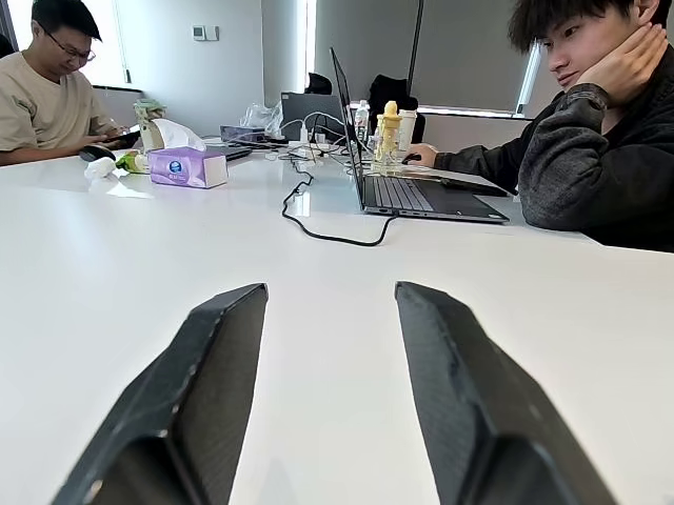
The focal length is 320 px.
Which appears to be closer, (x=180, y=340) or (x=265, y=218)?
(x=180, y=340)

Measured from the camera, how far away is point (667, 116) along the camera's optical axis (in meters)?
0.504

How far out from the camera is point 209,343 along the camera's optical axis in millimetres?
64

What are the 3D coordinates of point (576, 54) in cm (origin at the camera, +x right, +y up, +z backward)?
(45.6, 40.9, -59.7)

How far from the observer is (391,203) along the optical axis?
0.612 metres

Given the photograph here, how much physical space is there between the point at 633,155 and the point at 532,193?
0.470 feet

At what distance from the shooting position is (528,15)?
609 millimetres

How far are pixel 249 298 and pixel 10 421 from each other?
0.189 m

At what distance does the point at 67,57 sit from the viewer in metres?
1.072

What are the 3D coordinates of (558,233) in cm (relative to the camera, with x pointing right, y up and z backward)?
(37.2, 6.2, -53.4)

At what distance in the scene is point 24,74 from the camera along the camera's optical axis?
3.480 feet

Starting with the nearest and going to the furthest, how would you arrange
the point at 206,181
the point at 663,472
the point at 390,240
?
1. the point at 663,472
2. the point at 390,240
3. the point at 206,181

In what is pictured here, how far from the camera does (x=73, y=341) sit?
0.753 ft

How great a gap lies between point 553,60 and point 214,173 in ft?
2.396

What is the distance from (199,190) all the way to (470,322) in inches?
26.90

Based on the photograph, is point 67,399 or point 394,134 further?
point 394,134

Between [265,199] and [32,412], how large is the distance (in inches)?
19.77

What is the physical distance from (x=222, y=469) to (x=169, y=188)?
700 mm

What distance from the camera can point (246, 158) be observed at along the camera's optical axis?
1102mm

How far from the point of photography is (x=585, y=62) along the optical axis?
59.4cm

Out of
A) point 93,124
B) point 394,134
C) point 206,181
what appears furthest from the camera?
point 93,124

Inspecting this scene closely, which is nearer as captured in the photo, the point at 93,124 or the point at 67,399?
the point at 67,399

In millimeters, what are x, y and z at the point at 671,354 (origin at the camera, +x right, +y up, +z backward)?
(276, -69, -258)
